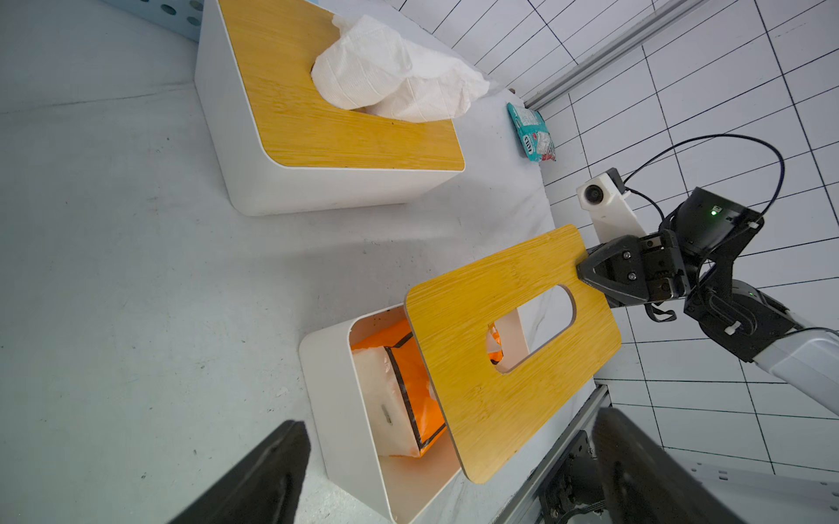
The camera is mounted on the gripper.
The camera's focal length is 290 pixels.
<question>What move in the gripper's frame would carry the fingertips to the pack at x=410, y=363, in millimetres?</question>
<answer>18 left, 84 down, 112 forward</answer>
